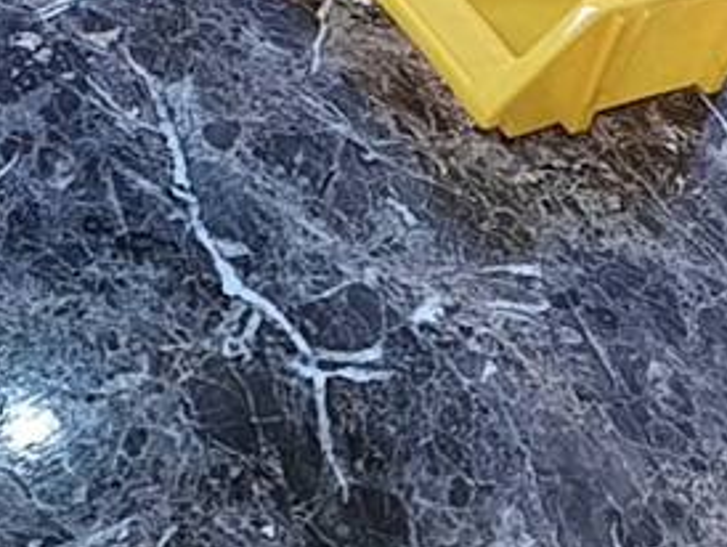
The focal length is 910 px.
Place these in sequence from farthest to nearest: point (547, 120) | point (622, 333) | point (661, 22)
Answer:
point (547, 120)
point (661, 22)
point (622, 333)

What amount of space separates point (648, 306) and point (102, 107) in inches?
9.30

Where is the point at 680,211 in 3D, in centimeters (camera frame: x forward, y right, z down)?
(37.5, 13.6, -2.8)

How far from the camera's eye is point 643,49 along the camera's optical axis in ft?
1.197

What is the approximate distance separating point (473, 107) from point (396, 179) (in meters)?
0.042

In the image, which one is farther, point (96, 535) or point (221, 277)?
point (221, 277)

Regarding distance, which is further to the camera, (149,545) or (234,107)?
(234,107)

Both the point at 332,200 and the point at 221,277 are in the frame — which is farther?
the point at 332,200

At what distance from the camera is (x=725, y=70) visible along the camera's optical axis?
0.411m

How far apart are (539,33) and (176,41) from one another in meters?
0.174

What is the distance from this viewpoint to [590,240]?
14.07 inches

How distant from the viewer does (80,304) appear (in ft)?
1.015

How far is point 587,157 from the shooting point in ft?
1.264

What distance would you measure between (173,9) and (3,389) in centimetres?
21.0

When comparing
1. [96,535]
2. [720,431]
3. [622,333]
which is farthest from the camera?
[622,333]

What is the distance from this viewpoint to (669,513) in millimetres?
289

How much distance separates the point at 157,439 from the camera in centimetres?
28.2

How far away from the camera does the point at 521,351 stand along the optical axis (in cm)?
32.0

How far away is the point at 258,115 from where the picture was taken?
1.230 ft

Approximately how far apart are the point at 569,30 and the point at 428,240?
0.315 feet

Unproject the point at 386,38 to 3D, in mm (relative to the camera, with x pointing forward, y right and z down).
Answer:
(416, 11, -110)

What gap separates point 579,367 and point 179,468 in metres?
0.145

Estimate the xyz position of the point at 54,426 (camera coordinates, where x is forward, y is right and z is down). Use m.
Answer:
(0.279, -0.100, 0.049)
